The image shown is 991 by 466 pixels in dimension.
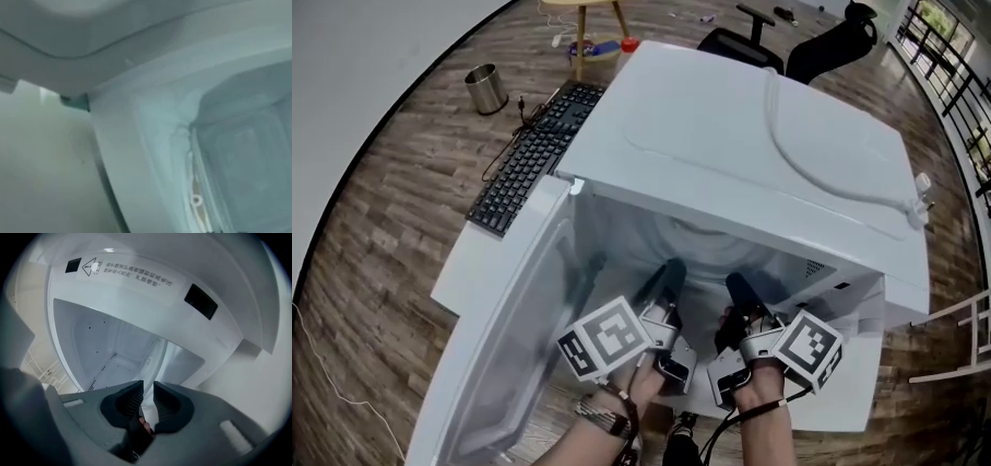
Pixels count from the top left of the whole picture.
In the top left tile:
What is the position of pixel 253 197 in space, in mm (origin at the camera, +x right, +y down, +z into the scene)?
(207, 165, 266)

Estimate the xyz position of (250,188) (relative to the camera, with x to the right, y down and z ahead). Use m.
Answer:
(0.200, 0.145, 0.272)

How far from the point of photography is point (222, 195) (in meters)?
0.294

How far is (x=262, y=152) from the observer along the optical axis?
0.274 meters

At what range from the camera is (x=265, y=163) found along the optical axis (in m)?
0.266

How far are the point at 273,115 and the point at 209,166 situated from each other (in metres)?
0.173

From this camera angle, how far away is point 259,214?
253mm

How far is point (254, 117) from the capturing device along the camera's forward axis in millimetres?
293

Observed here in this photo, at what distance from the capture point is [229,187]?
291 millimetres

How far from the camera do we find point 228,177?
29.6cm

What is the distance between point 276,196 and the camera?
24.3 centimetres

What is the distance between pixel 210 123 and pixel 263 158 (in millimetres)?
132

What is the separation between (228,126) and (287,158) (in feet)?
0.477

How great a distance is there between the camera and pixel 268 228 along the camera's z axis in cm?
23.6

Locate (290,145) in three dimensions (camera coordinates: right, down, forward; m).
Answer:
(0.277, 0.047, 0.246)
